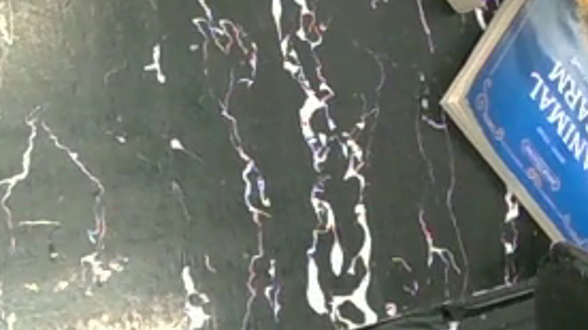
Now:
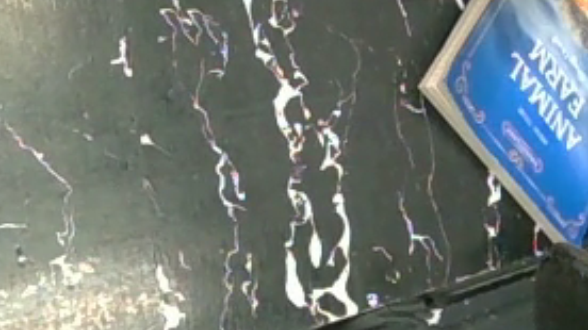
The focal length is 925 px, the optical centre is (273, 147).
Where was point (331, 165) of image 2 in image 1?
[353, 175]
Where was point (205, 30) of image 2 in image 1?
[236, 41]
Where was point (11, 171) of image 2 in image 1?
[47, 169]
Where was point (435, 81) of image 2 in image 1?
[457, 97]
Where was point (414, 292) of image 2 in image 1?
[432, 304]
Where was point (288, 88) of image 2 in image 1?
[314, 99]
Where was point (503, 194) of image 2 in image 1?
[521, 211]
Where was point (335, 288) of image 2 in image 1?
[355, 296]
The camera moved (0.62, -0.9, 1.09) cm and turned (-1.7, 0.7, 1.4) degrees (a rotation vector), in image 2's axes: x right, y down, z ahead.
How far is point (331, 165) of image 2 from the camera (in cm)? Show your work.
Same point in image 1: (353, 175)
Lens distortion: small
Corrected for the turn = (353, 175) rotated by (1.7, -0.7, -1.4) degrees = (342, 146)
Shift in y = 146 - 165 = -19 px
Pixels from centre = 146 - 147 = -1 px
Depth = (focal length × move down - pixels from centre × move ahead) / shift = (925 × (-0.9) - (-1) × 1.09) / (-19) = (-832.5 - (-1.09)) / (-19) = -831.41 / (-19) = 43.8 cm
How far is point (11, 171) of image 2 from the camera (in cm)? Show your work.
Same point in image 1: (47, 169)
Lens distortion: small
Corrected for the turn = (47, 169) rotated by (1.7, -0.7, -1.4) degrees = (35, 147)
Shift in x = 35 - 11 = 24 px
Pixels from centre = 35 - 273 = -238 px
Depth = (focal length × move right - pixels from centre × move ahead) / shift = (925 × 0.62 - (-238) × 1.09) / 24 = (573.5 - (-259.42)) / 24 = 832.92 / 24 = 34.7 cm
